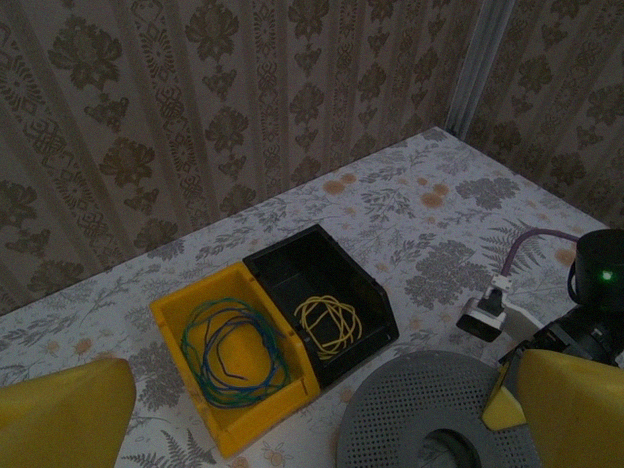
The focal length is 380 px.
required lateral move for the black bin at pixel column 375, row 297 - Right
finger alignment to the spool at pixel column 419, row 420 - 9.7cm to the right; 24.6cm down
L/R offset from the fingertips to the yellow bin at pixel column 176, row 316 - 16.9cm to the left
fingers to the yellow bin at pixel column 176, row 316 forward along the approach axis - 29.5cm
